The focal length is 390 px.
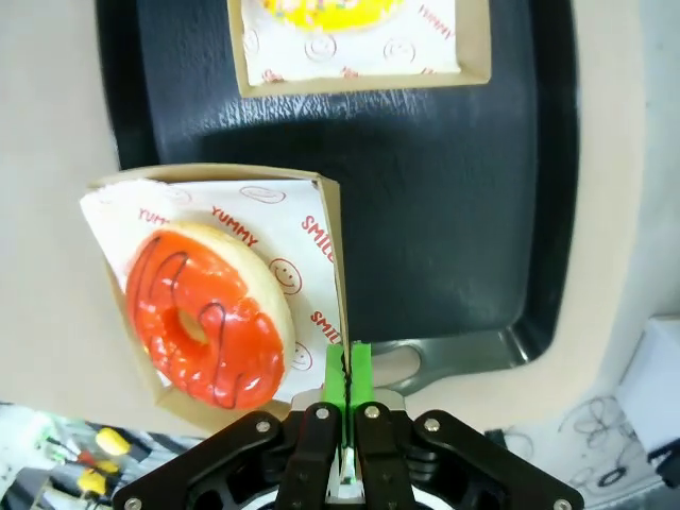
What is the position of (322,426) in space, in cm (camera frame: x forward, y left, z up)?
(9.5, 0.6, -4.3)

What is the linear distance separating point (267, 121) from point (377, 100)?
68mm

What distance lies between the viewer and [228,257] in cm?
12.7

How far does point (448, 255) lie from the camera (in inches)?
10.05

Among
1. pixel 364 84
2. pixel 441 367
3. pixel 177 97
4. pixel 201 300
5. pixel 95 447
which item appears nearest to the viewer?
pixel 201 300

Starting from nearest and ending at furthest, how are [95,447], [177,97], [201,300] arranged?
[201,300] → [177,97] → [95,447]

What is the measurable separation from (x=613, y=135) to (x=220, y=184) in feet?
0.833

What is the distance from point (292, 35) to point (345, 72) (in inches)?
1.39

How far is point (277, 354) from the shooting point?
13.7 cm

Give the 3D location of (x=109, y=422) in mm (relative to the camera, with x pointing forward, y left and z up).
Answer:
(366, 275, -186)

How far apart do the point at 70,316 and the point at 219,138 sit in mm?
233

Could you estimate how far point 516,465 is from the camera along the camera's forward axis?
0.077 m

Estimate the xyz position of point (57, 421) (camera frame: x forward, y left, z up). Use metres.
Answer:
(0.599, 0.600, -0.330)

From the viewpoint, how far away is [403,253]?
25.5cm

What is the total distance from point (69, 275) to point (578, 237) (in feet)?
1.360

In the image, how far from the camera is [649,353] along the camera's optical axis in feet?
4.239

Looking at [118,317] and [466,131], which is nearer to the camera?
[466,131]

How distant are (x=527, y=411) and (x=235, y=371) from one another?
0.971ft

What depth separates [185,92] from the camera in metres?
0.212

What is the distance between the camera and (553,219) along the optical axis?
226mm

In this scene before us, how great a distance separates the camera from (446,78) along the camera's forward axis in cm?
18.2

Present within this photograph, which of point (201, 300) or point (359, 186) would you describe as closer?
point (201, 300)

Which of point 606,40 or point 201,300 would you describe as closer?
point 201,300
